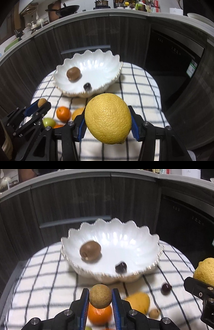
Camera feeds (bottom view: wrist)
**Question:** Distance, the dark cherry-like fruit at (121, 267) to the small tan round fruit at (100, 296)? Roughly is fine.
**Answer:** about 17 centimetres

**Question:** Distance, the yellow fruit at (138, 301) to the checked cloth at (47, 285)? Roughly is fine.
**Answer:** about 23 centimetres

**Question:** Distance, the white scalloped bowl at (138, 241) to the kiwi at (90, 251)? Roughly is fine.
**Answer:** about 18 centimetres

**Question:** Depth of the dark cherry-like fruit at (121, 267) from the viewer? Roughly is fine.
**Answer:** about 27 centimetres

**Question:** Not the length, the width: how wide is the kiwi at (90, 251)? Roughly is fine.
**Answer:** about 6 centimetres

